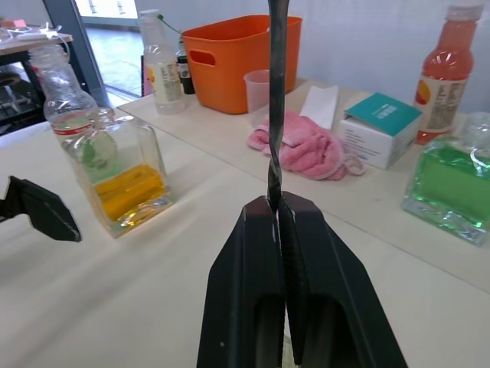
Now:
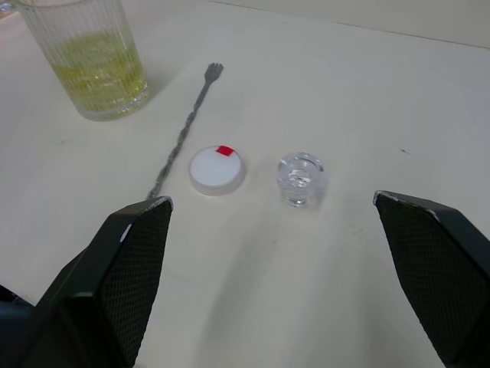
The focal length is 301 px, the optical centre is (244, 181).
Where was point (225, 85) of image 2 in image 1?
out of view
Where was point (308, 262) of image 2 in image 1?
out of view
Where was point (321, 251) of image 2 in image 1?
out of view
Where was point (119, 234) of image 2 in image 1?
on the gripper
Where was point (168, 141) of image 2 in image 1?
out of view
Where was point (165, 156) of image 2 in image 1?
out of view
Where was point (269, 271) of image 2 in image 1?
out of view
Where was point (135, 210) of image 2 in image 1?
on the gripper
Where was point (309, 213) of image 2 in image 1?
out of view
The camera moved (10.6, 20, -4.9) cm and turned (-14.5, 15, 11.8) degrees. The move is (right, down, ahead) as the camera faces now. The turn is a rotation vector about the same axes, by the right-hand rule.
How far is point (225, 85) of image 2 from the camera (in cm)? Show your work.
Same point in image 1: out of view, so can't triangulate
Depth by eye ≈ 29.0 cm
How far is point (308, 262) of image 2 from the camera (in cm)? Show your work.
Same point in image 1: out of view, so can't triangulate
Depth by eye ≈ 17.5 cm
